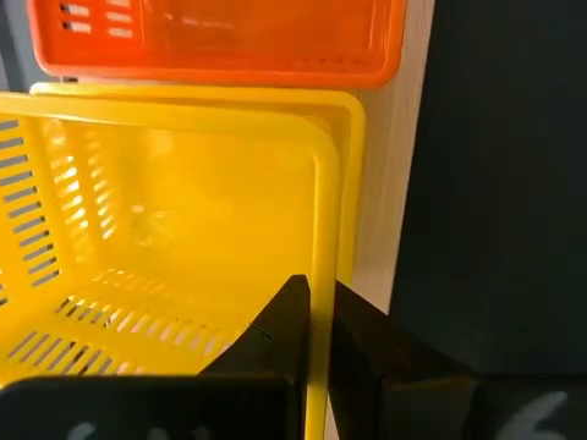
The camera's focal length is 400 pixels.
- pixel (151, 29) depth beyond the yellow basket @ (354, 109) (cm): 8.1
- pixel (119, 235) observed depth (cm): 22.6
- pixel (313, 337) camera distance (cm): 8.6
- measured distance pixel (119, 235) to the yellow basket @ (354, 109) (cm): 16.0
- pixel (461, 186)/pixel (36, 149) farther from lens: pixel (461, 186)
